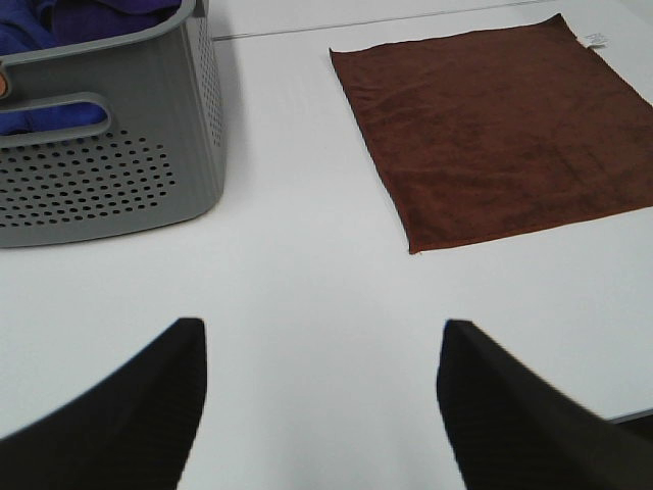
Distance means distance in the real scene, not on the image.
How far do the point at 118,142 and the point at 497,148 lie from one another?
374 millimetres

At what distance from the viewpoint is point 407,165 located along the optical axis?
0.526 meters

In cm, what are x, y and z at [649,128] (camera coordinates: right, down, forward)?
(35.5, -10.3, 55.6)

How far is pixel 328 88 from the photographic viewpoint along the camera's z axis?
0.621 m

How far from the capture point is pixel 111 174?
0.409m

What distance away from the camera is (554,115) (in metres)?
0.574

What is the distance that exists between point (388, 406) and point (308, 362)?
6.7cm

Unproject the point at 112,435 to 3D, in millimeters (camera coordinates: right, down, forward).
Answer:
(-29, 30, 71)

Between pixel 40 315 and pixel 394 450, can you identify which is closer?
pixel 394 450

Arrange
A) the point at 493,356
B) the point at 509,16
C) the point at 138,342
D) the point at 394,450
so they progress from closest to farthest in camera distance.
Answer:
the point at 493,356 → the point at 394,450 → the point at 138,342 → the point at 509,16

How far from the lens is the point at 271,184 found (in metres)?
0.514

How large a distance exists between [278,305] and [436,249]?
0.151 m

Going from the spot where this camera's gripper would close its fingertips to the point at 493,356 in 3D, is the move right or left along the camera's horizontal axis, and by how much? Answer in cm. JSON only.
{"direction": "right", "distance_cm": 3.3}

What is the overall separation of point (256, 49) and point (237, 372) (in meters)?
0.459

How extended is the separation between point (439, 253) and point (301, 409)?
18.3 centimetres

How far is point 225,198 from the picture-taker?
501 millimetres

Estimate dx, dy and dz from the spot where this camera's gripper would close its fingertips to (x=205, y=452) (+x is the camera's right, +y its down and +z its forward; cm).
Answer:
(-8.1, 12.5, 22.5)

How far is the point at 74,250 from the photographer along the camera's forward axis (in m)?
0.461

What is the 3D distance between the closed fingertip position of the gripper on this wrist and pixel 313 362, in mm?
276

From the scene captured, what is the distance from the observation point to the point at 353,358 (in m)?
0.388

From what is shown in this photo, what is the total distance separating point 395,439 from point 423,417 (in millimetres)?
26

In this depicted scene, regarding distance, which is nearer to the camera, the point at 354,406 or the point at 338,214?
the point at 354,406

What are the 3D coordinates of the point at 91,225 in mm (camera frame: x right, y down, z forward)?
(-206, 2, 448)

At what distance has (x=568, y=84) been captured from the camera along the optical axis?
0.613 m

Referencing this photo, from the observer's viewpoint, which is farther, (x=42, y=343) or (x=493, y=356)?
(x=42, y=343)

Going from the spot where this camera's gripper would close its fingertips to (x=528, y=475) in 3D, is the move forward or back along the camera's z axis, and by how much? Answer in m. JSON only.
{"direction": "back", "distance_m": 0.044}

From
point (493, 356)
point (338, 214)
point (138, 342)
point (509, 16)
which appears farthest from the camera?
point (509, 16)
